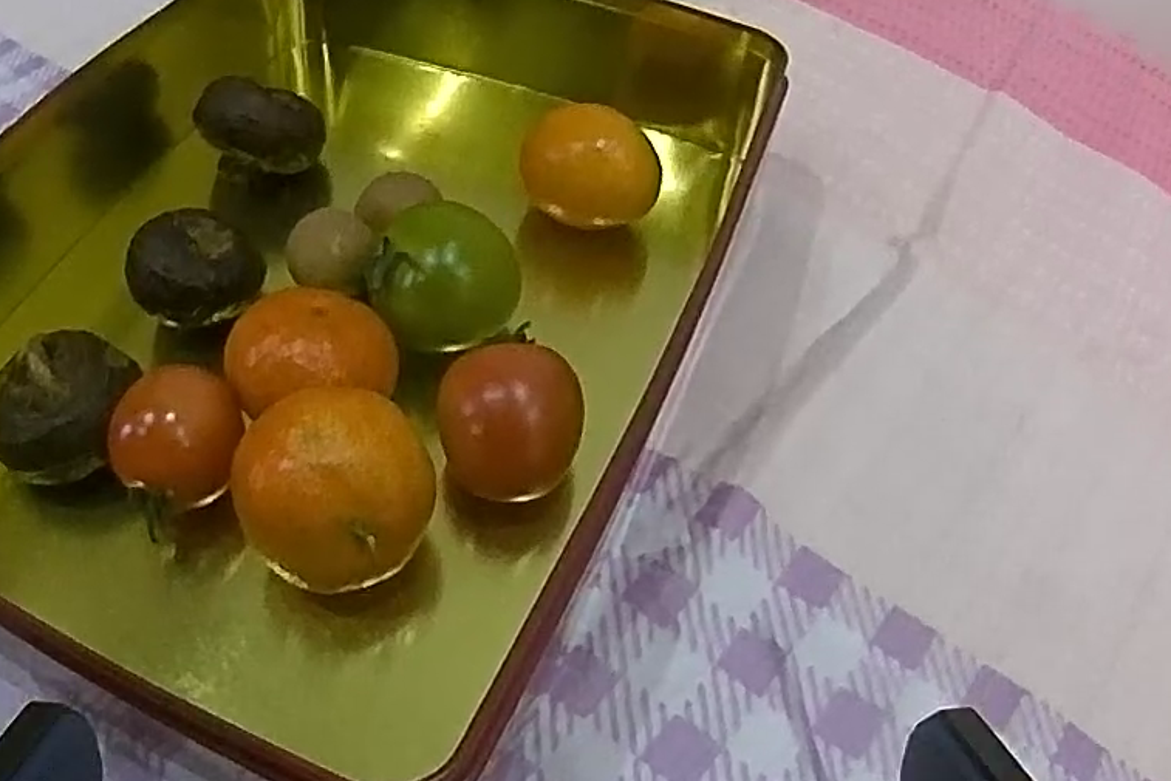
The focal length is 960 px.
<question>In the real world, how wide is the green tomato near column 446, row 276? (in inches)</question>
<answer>It measures about 1.4 inches.</answer>
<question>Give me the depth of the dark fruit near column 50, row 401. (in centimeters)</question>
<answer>Maybe 19.6 centimeters.</answer>
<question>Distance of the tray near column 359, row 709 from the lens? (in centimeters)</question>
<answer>18.6 centimeters, roughly.</answer>
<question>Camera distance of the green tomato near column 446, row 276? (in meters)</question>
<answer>0.219 meters from the camera.</answer>
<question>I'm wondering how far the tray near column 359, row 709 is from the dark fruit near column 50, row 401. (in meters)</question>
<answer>I get 0.096 meters.</answer>
